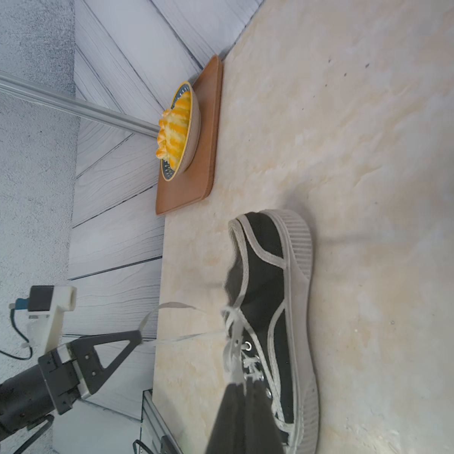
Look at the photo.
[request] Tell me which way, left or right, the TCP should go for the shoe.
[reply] right
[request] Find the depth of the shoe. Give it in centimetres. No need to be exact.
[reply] 23
